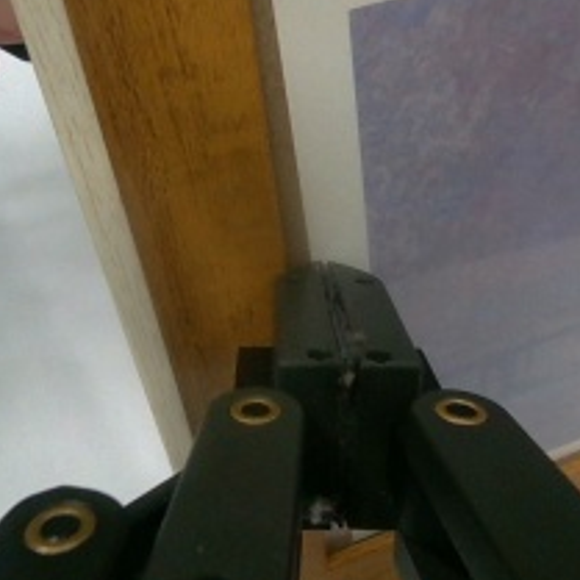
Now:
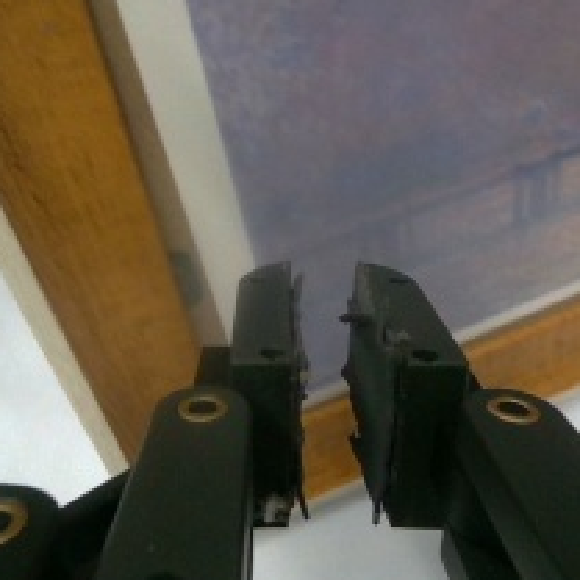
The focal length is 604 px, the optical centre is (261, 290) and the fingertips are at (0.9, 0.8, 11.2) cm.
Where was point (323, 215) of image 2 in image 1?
[452, 346]
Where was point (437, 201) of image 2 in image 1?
[558, 332]
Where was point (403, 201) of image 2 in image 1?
[528, 332]
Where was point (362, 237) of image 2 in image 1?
[483, 366]
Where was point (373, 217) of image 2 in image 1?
[497, 348]
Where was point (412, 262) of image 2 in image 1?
[524, 387]
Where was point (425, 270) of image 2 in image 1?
[535, 394]
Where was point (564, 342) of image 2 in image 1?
out of view
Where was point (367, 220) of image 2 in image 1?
[491, 351]
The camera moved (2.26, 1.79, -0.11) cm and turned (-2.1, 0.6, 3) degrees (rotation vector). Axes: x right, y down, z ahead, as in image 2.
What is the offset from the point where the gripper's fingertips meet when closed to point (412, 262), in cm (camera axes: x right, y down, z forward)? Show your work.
In image 1: (524, 387)
Lens distortion: small
Corrected for the turn = (524, 387) rotated by (2.1, -0.6, -3) degrees = (519, 350)
Disparity in x = 519 - 412 = 107 px
Pixels from centre = 519 - 261 = 258 px
Depth = (focal length * move right - pixels from centre * move ahead) / disparity = (604 * 2.26 - 258 * (-0.11)) / 107 = (1365.04 - (-28.38)) / 107 = 1393.42 / 107 = 13.0 cm
Right of the camera = (x - centre x) * depth / focal length = (412 - 261) * 13.0 / 604 = 3.2 cm
Down from the camera = (y - centre y) * depth / focal length = (262 - 290) * 13.0 / 604 = -0.6 cm
Offset = (right, down, depth) - fingertips = (3.2, -0.6, 13.0) - (0.9, 0.8, 11.2) = (2.3, -1.4, 1.8) cm
If I closed now, would that point be between the fingertips? no
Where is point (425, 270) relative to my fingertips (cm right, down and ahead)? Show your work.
In image 1: (535, 394)
Lens distortion: small
Corrected for the turn = (535, 394) rotated by (2.1, -0.6, -3) degrees = (530, 357)
Disparity in x = 530 - 425 = 105 px
Pixels from centre = 530 - 261 = 269 px
Depth = (focal length * move right - pixels from centre * move ahead) / disparity = (604 * 2.26 - 269 * (-0.11)) / 105 = (1365.04 - (-29.59)) / 105 = 1394.63 / 105 = 13.3 cm
Right of the camera = (x - centre x) * depth / focal length = (425 - 261) * 13.3 / 604 = 3.6 cm
Down from the camera = (y - centre y) * depth / focal length = (270 - 290) * 13.3 / 604 = -0.4 cm
Offset = (right, down, depth) - fingertips = (3.6, -0.4, 13.3) - (0.9, 0.8, 11.2) = (2.7, -1.2, 2.1) cm
If I closed now, would that point be between the fingertips? no
